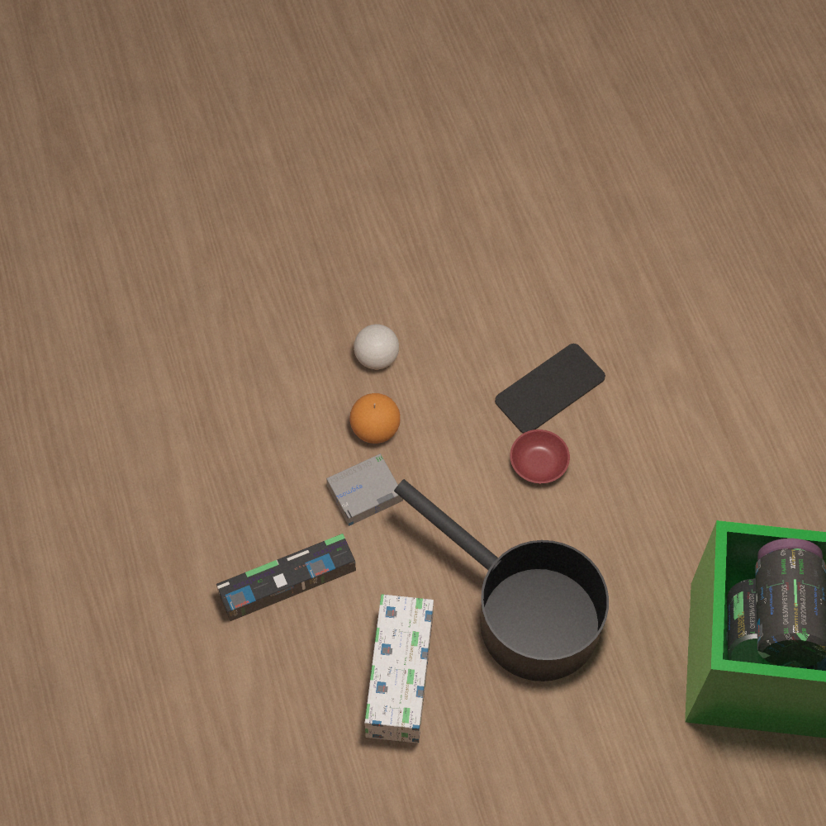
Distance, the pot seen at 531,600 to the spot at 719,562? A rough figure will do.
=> around 1 foot
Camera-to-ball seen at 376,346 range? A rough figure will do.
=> around 8 feet
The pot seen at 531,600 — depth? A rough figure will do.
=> around 8 feet
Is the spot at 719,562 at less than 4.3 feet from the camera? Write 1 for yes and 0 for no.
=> 0
